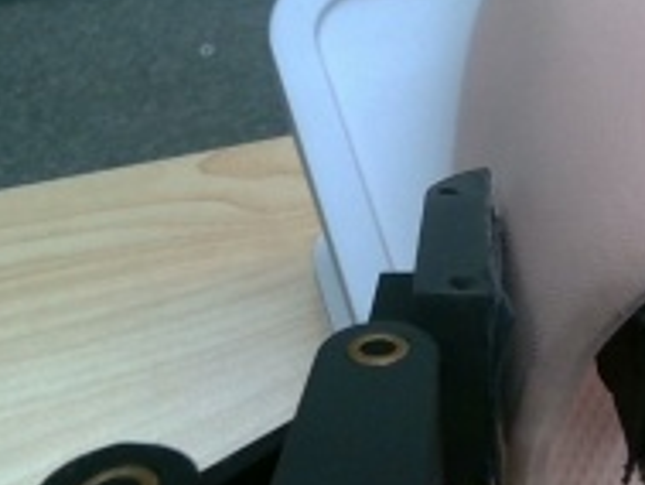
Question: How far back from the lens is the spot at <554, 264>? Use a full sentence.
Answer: From the viewpoint of this photo, the spot at <554, 264> is 8.3cm away.

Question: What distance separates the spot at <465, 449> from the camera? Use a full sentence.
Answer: The z-distance from the camera to the spot at <465, 449> is 8.1cm.

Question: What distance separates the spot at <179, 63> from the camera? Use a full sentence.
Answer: The picture puts the spot at <179, 63> at a depth of 110.8cm.

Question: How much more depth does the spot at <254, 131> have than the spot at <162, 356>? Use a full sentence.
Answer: Depth-wise, the spot at <254, 131> exceeds the spot at <162, 356> by 74.7cm.

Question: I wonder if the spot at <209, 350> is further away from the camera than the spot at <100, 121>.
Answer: no

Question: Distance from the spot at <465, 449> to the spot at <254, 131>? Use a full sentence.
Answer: The real-world distance between the spot at <254, 131> and the spot at <465, 449> is approximately 100.2cm.

